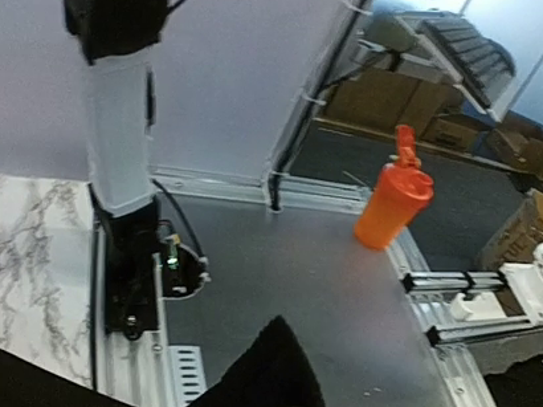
Could you check if the spot at [303, 187] is closer to the camera than 1.5 m? True or false? true
How much is the distance from the spot at [0, 122] to the spot at [403, 222] in metres? 0.672 m
How much distance separates the camera from the spot at [41, 220] in metres? 0.576 m
From where the camera stands, is the spot at [204, 165] or the spot at [0, 122] closer? the spot at [0, 122]
Not the pixel distance, the real one: how far is the spot at [303, 187] from the spot at [334, 231] in metres? 0.111 m
